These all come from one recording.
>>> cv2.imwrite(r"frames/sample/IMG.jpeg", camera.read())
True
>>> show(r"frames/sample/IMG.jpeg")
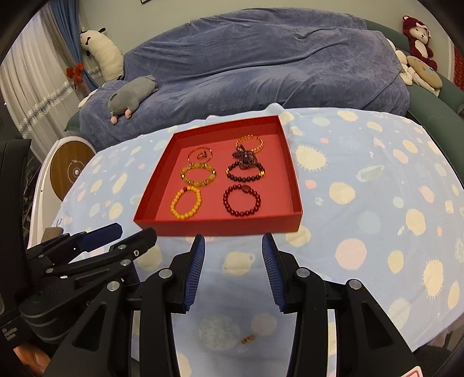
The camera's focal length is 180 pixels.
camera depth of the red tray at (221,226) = 22.8 centimeters
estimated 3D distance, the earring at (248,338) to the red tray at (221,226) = 14.8 centimeters
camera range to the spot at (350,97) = 68.3 centimeters
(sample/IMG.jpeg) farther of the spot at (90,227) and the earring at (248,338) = The spot at (90,227)
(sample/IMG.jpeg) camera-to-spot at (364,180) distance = 25.4 centimeters
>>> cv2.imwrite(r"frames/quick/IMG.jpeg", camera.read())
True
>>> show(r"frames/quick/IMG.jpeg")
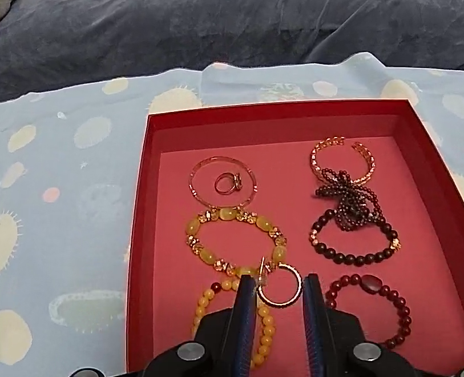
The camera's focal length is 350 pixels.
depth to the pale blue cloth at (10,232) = 28.9 centimeters
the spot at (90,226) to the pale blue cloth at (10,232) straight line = 9.2 centimeters
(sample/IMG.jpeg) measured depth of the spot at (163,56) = 103.5 centimeters
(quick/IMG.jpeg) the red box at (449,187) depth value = 23.8 centimeters
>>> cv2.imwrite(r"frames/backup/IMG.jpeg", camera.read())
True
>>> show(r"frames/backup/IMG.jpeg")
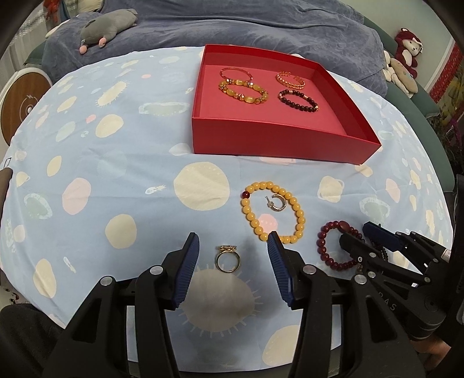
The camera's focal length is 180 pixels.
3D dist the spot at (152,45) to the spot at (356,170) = 93.3 centimeters
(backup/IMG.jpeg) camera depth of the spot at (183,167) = 17.6 centimeters
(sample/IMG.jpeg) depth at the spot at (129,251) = 11.1 centimeters
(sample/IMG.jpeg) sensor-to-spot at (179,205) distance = 30.9 centimeters
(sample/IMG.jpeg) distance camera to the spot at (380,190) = 23.3 centimeters
